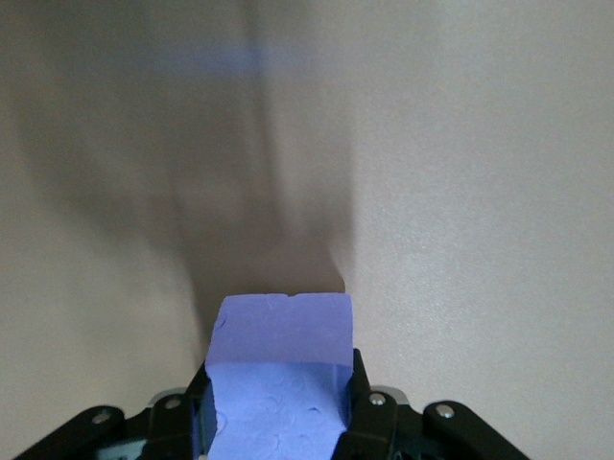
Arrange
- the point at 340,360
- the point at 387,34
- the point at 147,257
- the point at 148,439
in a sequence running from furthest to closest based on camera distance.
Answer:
the point at 147,257 > the point at 387,34 > the point at 340,360 > the point at 148,439

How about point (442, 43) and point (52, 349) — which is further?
point (52, 349)

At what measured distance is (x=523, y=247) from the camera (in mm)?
181

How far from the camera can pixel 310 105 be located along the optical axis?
0.17m

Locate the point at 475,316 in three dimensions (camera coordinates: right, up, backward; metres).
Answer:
(0.086, -0.044, -0.190)

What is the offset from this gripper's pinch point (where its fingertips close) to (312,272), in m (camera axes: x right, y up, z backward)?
(0.012, 0.039, -0.021)

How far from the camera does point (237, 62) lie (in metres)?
0.16

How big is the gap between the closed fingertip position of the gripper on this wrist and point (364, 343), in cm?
5.1

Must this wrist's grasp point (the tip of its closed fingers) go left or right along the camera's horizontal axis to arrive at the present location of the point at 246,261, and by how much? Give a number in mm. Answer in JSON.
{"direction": "left", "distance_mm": 20}

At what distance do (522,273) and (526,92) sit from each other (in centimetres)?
8.6

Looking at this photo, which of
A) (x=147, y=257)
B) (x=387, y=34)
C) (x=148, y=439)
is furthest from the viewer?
(x=147, y=257)

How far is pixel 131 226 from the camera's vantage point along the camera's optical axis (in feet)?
0.59

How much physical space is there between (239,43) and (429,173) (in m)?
0.10

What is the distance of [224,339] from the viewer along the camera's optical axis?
0.14 m

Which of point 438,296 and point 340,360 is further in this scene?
point 438,296

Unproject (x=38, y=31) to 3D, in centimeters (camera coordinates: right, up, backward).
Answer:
(-11.8, 8.7, -16.1)

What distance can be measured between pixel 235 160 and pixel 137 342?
0.11 metres

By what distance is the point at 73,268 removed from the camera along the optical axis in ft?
0.61

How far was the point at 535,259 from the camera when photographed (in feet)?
0.60

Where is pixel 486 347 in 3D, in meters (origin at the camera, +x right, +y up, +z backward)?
(0.094, -0.061, -0.195)

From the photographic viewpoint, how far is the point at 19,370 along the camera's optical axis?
20.2cm

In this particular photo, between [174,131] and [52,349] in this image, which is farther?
[52,349]

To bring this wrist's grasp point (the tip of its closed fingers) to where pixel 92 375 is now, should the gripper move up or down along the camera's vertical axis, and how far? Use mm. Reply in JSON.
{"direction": "down", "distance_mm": 19}

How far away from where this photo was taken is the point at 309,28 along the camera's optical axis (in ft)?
0.52

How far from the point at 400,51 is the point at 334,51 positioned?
29 millimetres

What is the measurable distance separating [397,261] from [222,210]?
89 mm

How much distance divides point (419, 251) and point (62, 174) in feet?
0.58
